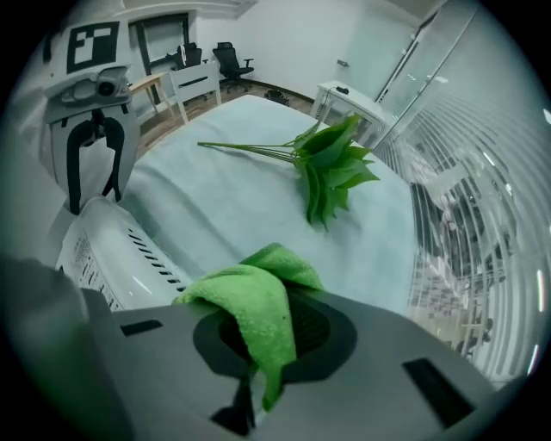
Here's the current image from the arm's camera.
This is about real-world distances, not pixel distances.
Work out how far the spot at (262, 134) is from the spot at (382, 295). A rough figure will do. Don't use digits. three hundred seventy-eight millimetres
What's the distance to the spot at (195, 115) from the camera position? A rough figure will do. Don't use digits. one thousand four hundred eighty-three millimetres
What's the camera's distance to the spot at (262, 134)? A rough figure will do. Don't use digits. two hundred forty-seven millimetres
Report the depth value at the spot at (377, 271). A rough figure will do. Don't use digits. one hundred seventy-six millimetres
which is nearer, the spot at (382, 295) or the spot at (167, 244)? the spot at (167, 244)
